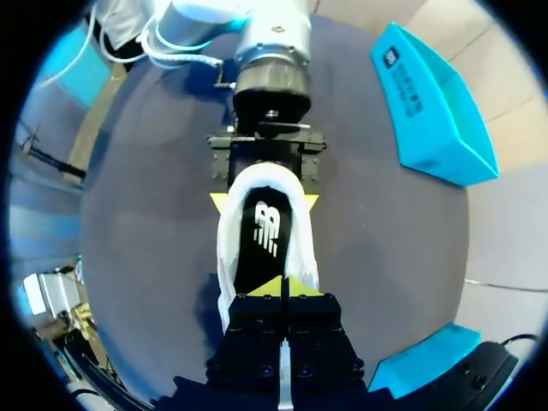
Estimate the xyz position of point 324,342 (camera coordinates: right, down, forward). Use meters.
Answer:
(0.014, 0.048, 0.053)

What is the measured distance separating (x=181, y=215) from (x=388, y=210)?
0.322 metres

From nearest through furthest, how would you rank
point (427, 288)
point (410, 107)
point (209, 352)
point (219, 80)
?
point (219, 80)
point (209, 352)
point (410, 107)
point (427, 288)

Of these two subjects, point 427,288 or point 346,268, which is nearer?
point 346,268

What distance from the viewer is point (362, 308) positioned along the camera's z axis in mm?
248

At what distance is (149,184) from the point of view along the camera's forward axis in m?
0.217

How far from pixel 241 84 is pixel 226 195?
114mm

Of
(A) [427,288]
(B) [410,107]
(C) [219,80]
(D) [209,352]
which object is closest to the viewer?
(C) [219,80]

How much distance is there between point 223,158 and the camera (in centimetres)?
18.3

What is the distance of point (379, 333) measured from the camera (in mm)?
248

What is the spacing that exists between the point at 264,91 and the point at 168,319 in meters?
0.323

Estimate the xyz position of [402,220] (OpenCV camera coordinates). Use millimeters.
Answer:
(207, 17, 274)

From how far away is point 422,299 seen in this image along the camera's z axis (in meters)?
0.269

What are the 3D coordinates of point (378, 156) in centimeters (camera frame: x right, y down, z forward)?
(16.2, -9.6, 27.8)

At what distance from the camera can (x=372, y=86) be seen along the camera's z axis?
30.1 cm

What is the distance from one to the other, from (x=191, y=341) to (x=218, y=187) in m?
0.246

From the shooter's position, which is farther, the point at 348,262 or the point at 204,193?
the point at 348,262

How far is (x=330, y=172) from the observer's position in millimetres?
261

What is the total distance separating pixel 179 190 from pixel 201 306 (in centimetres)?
17.1

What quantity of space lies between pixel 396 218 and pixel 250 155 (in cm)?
26.2

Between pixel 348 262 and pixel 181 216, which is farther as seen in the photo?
pixel 348 262

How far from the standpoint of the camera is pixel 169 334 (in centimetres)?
19.6

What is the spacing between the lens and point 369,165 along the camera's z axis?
0.896 feet
